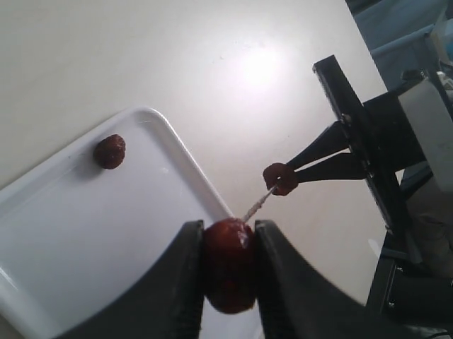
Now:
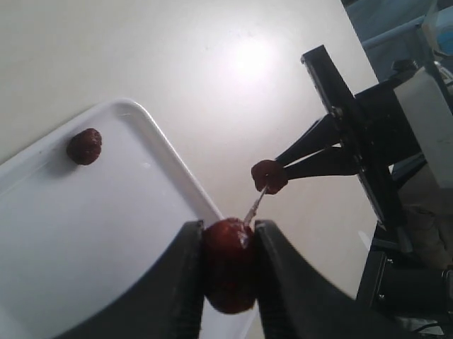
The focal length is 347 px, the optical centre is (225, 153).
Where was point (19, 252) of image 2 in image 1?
[49, 250]
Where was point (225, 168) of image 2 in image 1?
[238, 174]
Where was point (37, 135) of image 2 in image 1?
[66, 140]
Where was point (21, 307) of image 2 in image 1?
[50, 302]
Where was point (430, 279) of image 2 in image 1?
[440, 286]
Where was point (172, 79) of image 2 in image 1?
[189, 88]
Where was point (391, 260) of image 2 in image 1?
[401, 269]
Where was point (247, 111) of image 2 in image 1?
[259, 119]
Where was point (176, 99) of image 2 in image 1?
[193, 107]
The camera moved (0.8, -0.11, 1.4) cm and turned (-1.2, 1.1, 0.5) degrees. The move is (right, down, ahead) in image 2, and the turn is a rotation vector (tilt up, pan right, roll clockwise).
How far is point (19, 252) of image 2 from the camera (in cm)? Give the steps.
Same point in image 1: (49, 250)
Lens distortion: small
With the camera's turn undone = (49, 250) rotated by (1.2, -1.1, -0.5) degrees = (42, 245)
Shift in x = 42 - 19 = 23 px
Pixels from centre = 42 - 225 = -183 px
Depth = (focal length · move right - pixels from centre · move ahead) / shift = (347 · 0.8 - (-183) · 1.4) / 23 = (277.6 - (-256.2)) / 23 = 533.8 / 23 = 23.2 cm
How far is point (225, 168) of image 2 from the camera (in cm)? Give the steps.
Same point in image 1: (238, 174)
Lens distortion: small
With the camera's turn undone = (238, 174) rotated by (1.2, -1.1, -0.5) degrees = (231, 167)
Shift in x = 231 - 225 = 6 px, too small to triangulate
Estimated depth ≈ 39.3 cm
